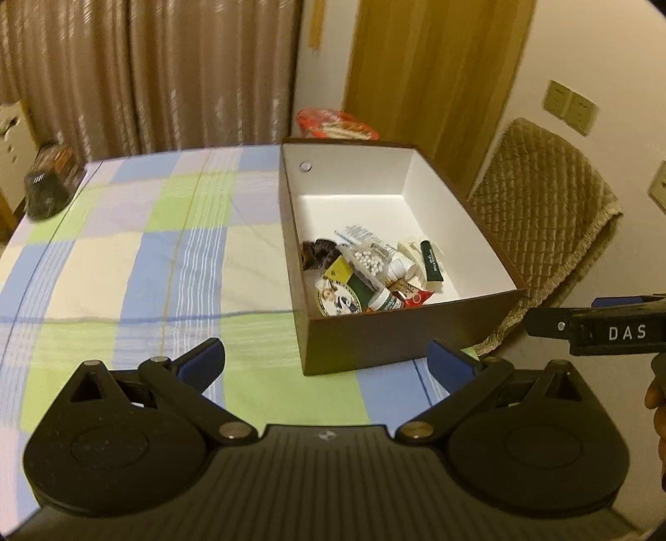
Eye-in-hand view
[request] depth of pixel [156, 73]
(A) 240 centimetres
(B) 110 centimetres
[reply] B
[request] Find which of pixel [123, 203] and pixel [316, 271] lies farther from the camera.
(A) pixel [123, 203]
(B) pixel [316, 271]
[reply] A
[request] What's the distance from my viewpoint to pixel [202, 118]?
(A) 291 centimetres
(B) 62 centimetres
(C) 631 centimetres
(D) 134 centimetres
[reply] D
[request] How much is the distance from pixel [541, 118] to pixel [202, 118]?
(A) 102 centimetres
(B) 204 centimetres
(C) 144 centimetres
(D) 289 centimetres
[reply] C
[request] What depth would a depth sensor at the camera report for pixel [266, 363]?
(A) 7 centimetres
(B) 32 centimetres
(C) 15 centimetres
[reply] B
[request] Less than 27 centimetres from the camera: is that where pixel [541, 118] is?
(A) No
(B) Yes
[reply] A
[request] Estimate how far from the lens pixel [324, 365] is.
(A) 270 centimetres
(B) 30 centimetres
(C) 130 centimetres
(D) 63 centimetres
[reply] B
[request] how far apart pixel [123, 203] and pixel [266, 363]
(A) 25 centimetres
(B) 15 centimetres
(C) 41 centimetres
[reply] C
